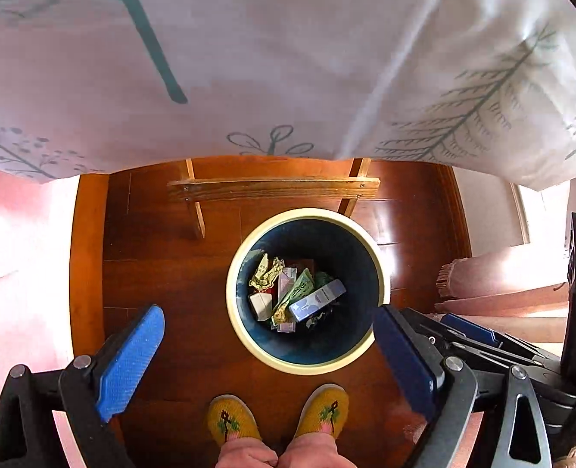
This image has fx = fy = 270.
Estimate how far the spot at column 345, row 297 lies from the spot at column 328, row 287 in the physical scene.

0.039 metres

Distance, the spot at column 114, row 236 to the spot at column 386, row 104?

0.672 metres

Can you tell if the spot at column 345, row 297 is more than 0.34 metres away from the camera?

Yes

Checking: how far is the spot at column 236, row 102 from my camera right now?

0.083 metres

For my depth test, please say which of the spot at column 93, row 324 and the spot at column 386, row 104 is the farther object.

The spot at column 93, row 324

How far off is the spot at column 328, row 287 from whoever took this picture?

0.489 metres

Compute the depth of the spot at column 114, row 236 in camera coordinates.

0.562 metres

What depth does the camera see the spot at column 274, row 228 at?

0.384 metres

